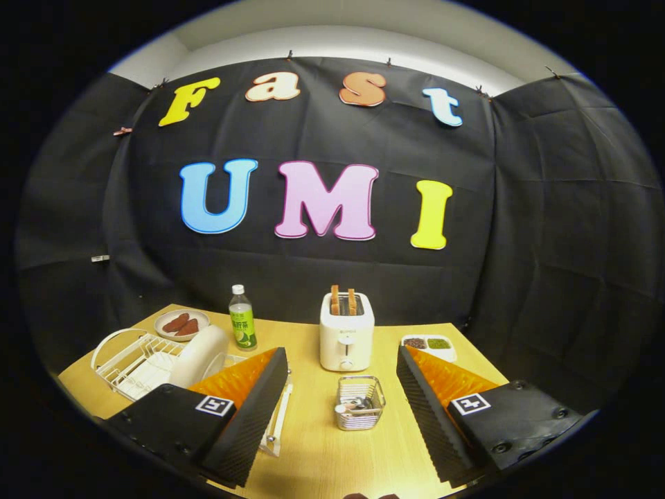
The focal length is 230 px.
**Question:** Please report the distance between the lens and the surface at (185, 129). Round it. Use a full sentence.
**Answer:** The distance from the camera to the surface at (185, 129) comes out to 67 centimeters.

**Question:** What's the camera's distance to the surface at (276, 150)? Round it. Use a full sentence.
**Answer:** The depth at the surface at (276, 150) is 72 centimeters.

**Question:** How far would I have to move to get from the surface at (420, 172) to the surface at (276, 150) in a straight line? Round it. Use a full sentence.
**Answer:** In the real scene, the surface at (420, 172) and the surface at (276, 150) are separated by 54 centimeters, point to point.

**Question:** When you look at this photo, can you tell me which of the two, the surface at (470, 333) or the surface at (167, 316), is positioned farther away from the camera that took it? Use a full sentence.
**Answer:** Between the surface at (167, 316) and the surface at (470, 333), the one that lies farther from the camera is the surface at (470, 333).

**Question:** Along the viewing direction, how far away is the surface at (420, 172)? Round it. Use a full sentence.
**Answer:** From the lens, the surface at (420, 172) is about 77 centimeters away.

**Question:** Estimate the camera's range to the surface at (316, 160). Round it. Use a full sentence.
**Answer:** The depth at the surface at (316, 160) is 73 centimeters.

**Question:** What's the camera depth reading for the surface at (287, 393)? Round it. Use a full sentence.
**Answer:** From the viewpoint of this photo, the surface at (287, 393) is 38 centimeters away.

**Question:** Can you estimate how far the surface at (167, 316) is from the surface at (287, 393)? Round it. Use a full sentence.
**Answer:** A straight line from the surface at (287, 393) to the surface at (167, 316) would be 54 centimeters long.

